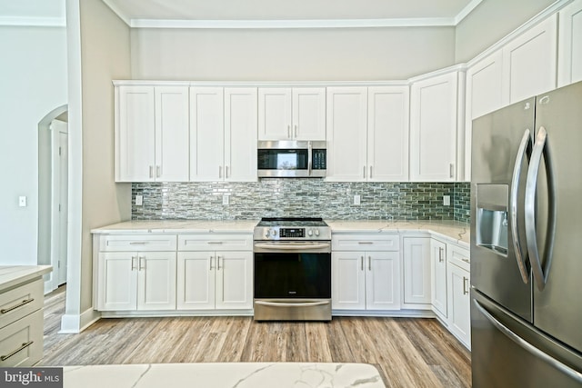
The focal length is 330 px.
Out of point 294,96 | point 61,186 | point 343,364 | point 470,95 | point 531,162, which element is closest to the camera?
point 343,364

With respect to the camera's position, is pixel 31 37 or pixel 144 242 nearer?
pixel 144 242

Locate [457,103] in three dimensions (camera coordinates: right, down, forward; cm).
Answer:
(162, -88, 319)

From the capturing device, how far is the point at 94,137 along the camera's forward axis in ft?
10.7

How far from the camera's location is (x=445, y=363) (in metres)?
2.52

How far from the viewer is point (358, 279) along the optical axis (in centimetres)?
333

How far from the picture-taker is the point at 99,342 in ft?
9.37

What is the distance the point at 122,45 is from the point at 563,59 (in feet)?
13.4

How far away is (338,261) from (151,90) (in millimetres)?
2747

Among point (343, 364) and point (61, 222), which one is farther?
point (61, 222)

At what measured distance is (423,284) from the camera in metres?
3.30

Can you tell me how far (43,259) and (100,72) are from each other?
2.52m

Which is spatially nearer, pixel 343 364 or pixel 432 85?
pixel 343 364

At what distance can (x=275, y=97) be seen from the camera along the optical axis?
3641 millimetres

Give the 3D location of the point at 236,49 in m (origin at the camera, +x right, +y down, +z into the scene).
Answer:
(-0.65, -1.75, 3.98)

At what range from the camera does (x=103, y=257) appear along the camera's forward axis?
3.26 meters

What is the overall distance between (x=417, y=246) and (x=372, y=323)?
890 mm

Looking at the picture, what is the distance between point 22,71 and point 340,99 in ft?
12.4

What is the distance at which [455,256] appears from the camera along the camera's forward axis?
9.19 feet

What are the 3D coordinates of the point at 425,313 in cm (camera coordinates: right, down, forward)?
(138, 123, 338)

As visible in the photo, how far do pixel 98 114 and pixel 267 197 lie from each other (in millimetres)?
1987

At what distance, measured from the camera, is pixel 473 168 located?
1912 mm

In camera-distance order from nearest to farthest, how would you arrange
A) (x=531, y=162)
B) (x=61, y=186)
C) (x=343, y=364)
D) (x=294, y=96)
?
(x=343, y=364) < (x=531, y=162) < (x=294, y=96) < (x=61, y=186)
